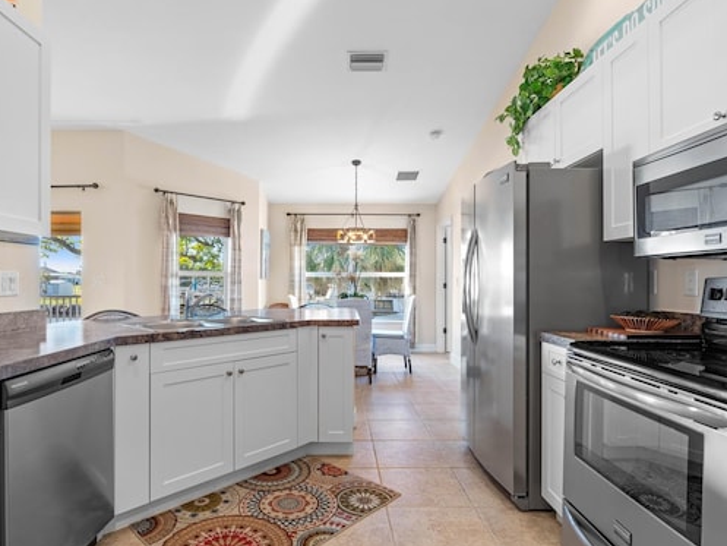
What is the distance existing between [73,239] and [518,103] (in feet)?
14.2

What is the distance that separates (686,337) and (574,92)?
1.42 meters

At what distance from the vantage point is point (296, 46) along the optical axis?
323 cm

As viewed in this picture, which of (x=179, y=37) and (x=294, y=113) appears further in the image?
(x=294, y=113)

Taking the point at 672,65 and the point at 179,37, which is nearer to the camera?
the point at 672,65

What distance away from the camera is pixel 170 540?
5.74 ft

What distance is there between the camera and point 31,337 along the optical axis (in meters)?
1.69

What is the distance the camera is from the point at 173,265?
4573 mm

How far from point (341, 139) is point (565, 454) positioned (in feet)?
12.8

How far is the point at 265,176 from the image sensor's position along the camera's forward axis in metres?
5.75

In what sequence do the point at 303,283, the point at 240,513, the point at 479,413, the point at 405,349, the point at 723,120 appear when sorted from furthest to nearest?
the point at 303,283, the point at 405,349, the point at 479,413, the point at 240,513, the point at 723,120

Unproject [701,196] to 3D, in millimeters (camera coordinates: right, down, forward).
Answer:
(1204, -271, 1560)

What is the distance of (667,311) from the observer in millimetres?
2049

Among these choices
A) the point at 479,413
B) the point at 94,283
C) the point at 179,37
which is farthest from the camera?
the point at 94,283

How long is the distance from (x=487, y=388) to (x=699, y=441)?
1.28m

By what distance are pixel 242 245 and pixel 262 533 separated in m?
4.15

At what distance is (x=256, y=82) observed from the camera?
3.64 metres

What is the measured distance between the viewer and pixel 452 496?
221 centimetres

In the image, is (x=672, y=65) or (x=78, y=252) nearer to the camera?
(x=672, y=65)

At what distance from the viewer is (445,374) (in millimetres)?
5246

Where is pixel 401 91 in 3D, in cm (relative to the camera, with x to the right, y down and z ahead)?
(34, -167, 387)

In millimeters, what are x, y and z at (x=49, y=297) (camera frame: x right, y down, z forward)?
(-3258, 258, 4097)

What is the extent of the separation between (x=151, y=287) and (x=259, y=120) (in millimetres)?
2146
